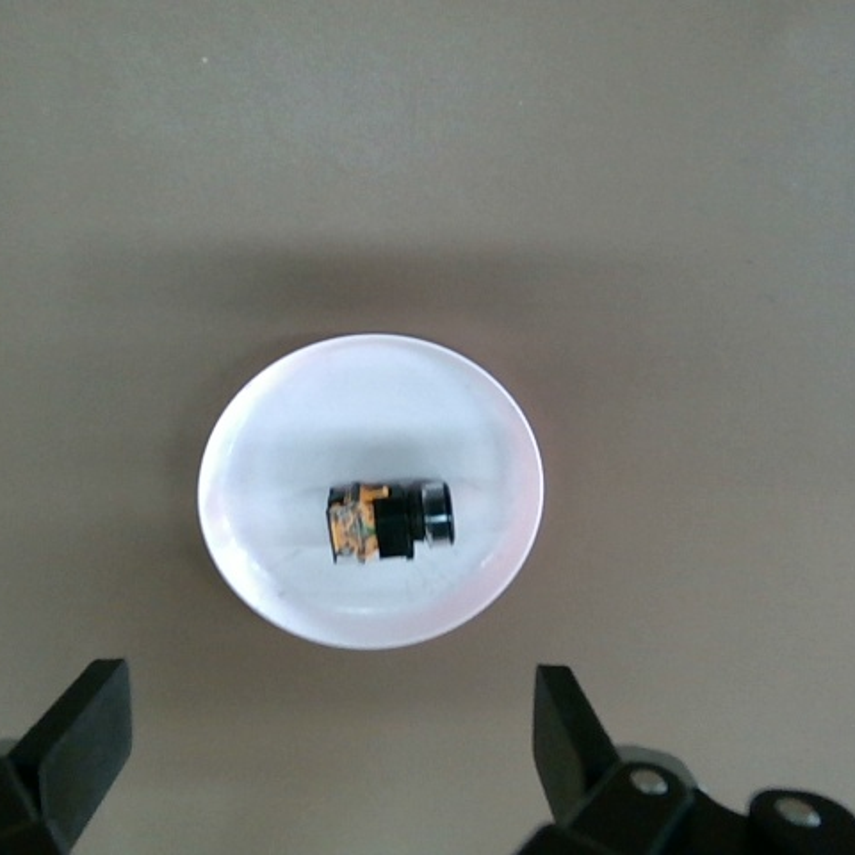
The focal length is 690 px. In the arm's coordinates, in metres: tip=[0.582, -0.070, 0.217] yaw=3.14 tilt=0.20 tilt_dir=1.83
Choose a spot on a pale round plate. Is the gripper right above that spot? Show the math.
Pale round plate: at (353, 408)
Going straight down, the gripper lands at: (336, 416)
Error right in the image ≈ 0.009 m
Error up in the image ≈ 0.004 m
Image right, in the arm's axes = (cos(yaw), sin(yaw)) = (cos(3.14), sin(3.14)) = (-1.000, 0.002)
Image up, in the arm's axes = (-sin(yaw), cos(yaw)) = (-0.002, -1.000)
Move = error right · image right + error up · image up = 0.009 · (-1.000, 0.002) + 0.004 · (-0.002, -1.000) = (-0.009, -0.004) m
Target = tip + move = (0.582, -0.070) + (-0.009, -0.004) = (0.573, -0.074) m
Distance to move = √((-0.009)² + (-0.004)²) = 0.010 m
Lined up (within 0.02 m)? 0.010 < 0.02, so yes
